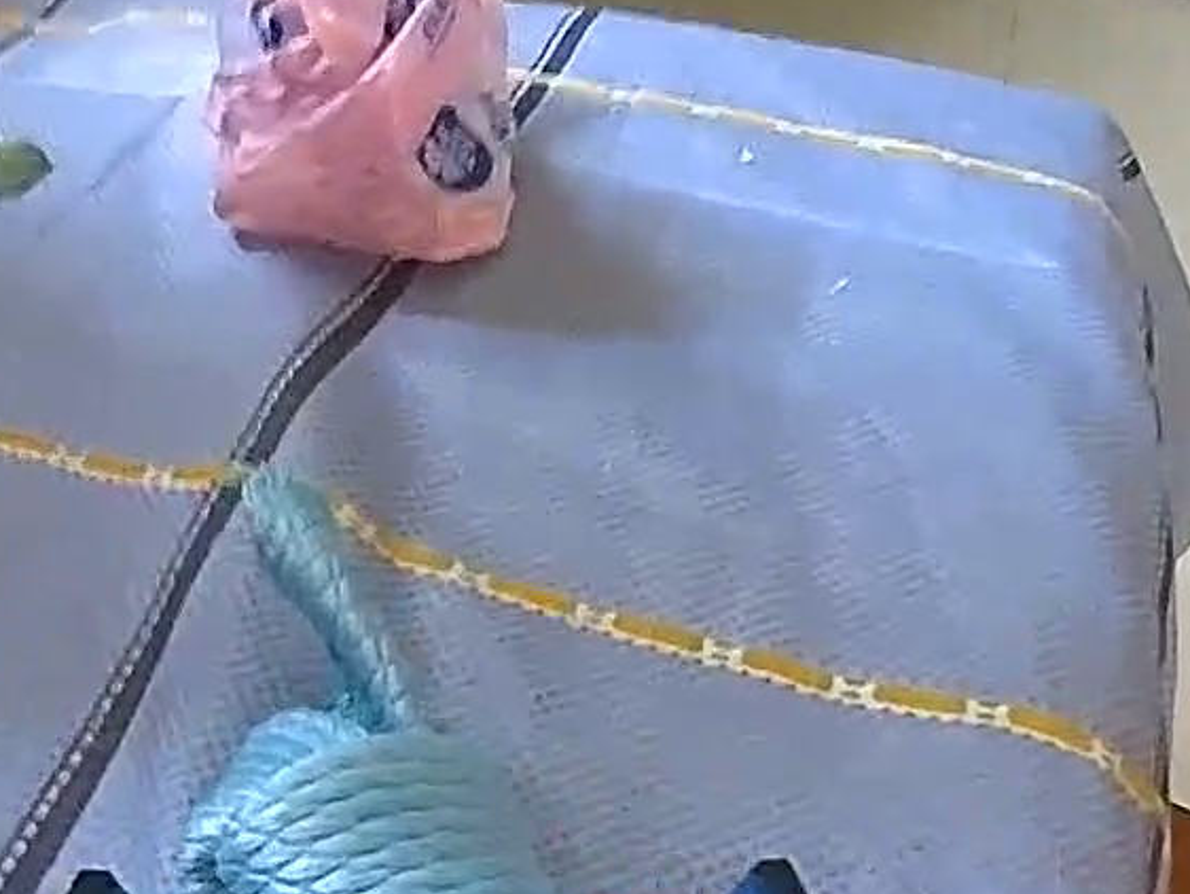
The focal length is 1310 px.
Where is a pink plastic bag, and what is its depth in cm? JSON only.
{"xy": [361, 58], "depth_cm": 23.7}
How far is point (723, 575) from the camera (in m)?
0.207
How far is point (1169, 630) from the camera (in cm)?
20.5
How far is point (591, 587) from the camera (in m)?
0.207
